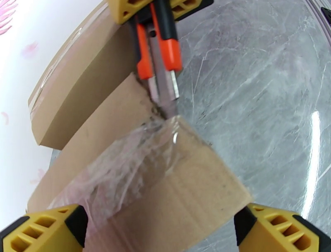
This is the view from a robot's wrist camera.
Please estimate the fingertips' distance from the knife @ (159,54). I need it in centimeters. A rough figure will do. 10
